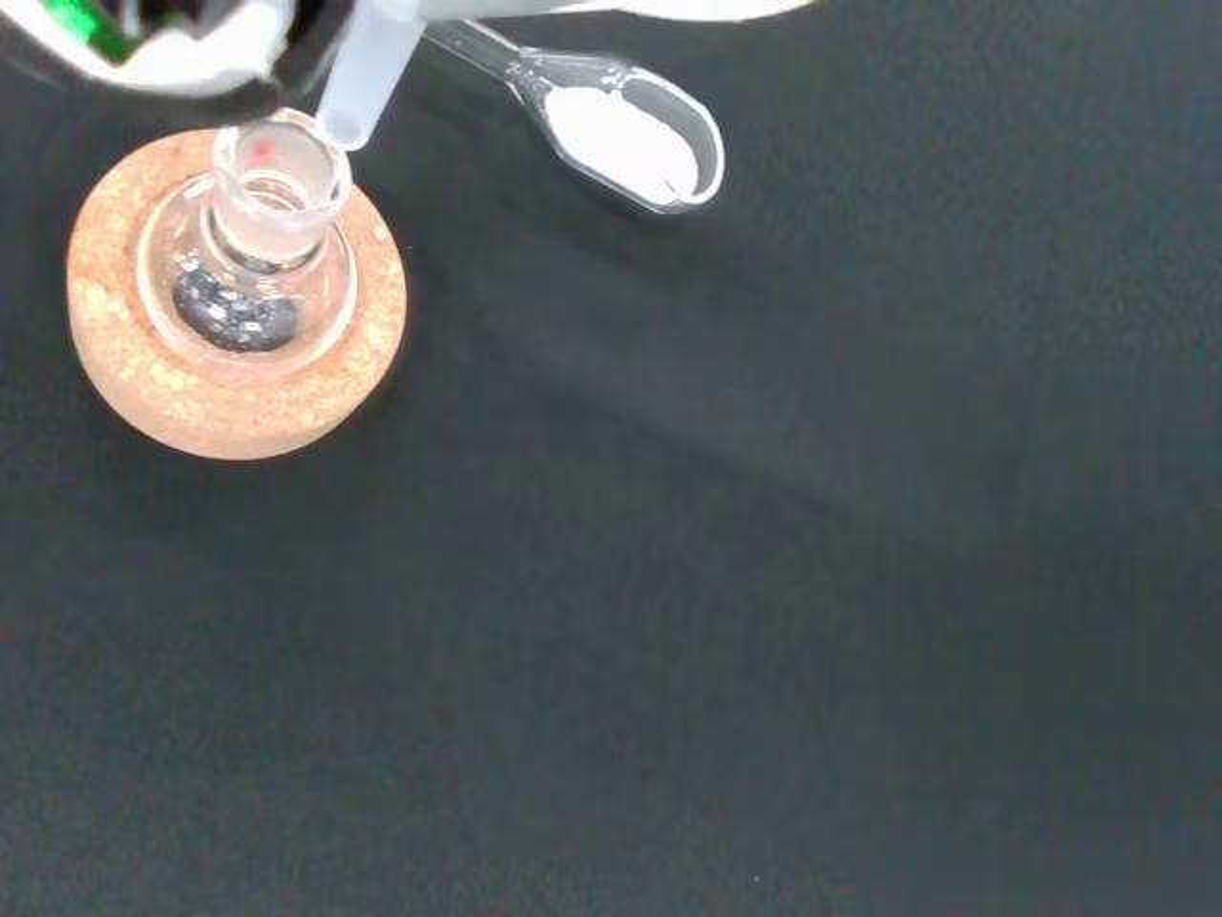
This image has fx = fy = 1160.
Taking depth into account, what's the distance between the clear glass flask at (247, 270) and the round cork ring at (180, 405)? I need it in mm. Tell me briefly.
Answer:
Roughly 36 mm in a straight line.
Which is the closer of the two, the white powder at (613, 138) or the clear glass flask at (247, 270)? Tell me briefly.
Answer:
That's the clear glass flask.
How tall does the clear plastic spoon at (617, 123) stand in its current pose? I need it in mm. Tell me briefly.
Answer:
I'd say 16 mm.
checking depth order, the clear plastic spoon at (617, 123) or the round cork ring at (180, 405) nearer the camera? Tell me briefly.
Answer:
That's the round cork ring.
